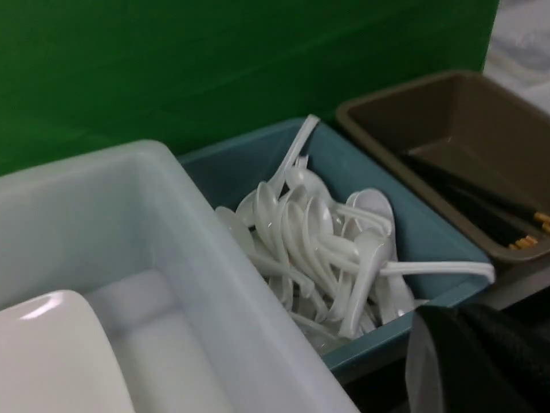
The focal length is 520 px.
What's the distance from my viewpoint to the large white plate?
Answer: About 48.9 centimeters.
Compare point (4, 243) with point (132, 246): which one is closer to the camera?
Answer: Going with point (4, 243).
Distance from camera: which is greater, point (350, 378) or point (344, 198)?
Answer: Point (344, 198), I'd say.
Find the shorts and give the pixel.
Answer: I can't spot any shorts.
